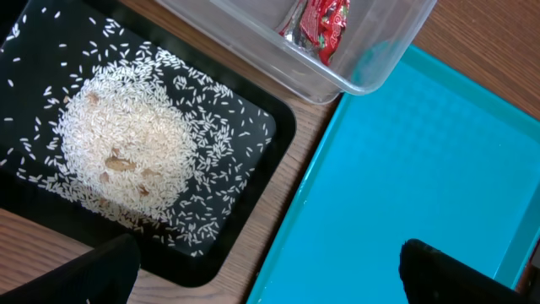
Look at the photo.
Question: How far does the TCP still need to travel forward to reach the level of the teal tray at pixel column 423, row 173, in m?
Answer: Approximately 0.201 m.

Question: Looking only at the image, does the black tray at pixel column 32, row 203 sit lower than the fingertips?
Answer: No.

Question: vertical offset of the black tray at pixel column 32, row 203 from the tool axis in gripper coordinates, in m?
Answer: Down 0.071 m.

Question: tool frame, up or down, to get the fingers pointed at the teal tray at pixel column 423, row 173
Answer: Down.

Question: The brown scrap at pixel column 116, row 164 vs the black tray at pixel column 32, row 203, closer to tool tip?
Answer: The brown scrap.

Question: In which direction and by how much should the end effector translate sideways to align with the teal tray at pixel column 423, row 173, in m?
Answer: Right 0.175 m.

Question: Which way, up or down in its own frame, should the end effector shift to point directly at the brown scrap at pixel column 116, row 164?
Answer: Down.

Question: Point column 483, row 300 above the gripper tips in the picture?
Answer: No.

